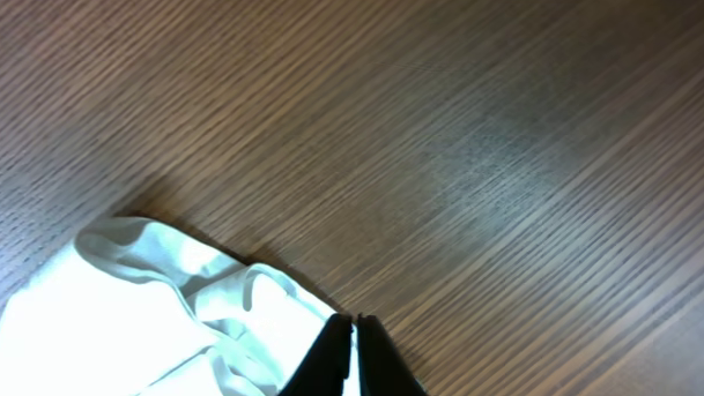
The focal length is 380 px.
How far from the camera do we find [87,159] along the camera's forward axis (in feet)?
0.489

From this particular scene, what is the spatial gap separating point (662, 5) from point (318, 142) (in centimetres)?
18.6

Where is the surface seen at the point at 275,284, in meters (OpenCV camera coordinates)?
(-0.036, 0.041, 0.177)

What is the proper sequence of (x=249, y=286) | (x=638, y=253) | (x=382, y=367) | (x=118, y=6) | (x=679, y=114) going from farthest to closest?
1. (x=638, y=253)
2. (x=679, y=114)
3. (x=249, y=286)
4. (x=118, y=6)
5. (x=382, y=367)

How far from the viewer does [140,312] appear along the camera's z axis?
16.2 centimetres

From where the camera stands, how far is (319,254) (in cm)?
18.2

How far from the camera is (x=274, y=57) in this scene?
15.3 centimetres

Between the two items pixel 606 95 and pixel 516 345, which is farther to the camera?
pixel 516 345

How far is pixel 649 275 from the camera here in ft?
0.767

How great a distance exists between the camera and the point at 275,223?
173mm

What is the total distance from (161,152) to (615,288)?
0.265 m

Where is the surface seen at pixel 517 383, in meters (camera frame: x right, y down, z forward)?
(0.104, 0.117, 0.235)

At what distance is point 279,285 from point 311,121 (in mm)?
78

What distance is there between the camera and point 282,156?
16.5 centimetres

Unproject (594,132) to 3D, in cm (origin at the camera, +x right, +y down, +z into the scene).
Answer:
(12.9, -3.5, 19.6)

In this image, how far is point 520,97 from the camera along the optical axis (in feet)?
0.597

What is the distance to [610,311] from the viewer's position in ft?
0.771

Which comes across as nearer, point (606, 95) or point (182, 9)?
point (182, 9)

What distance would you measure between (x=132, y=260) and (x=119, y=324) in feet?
0.097

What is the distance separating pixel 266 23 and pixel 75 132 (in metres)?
0.086

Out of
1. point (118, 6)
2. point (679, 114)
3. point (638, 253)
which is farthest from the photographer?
point (638, 253)

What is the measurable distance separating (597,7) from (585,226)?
0.115 meters

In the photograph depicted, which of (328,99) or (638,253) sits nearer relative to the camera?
(328,99)
